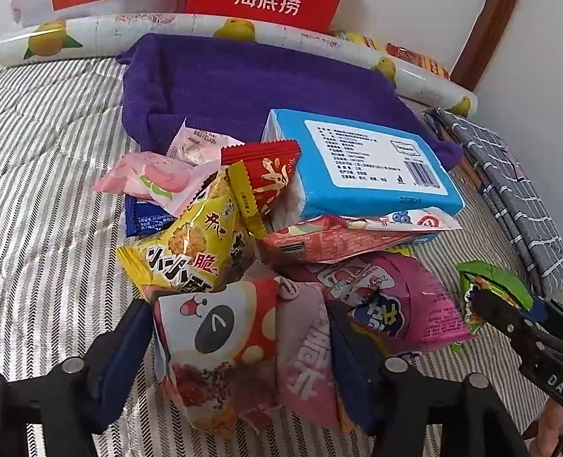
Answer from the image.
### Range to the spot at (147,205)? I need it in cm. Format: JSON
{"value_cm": 17.6}

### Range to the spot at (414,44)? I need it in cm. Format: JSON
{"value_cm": 58.3}

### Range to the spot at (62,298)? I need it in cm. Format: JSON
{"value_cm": 13.7}

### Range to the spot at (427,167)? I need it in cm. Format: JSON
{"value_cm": 22.9}

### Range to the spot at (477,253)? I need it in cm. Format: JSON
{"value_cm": 28.8}

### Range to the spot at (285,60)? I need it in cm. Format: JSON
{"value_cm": 37.2}

